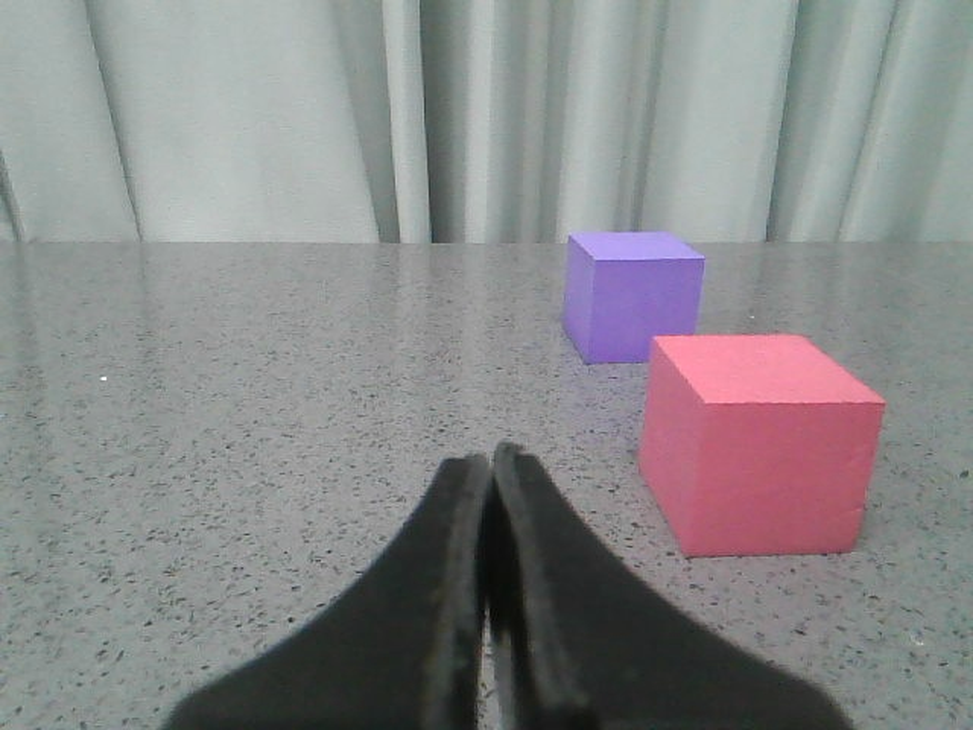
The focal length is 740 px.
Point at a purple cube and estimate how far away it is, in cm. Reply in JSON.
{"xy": [633, 288], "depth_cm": 39.8}
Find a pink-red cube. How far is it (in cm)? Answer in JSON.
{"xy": [757, 447], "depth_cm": 24.3}
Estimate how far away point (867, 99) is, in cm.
65.6
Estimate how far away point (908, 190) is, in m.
0.70
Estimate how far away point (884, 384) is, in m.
0.40
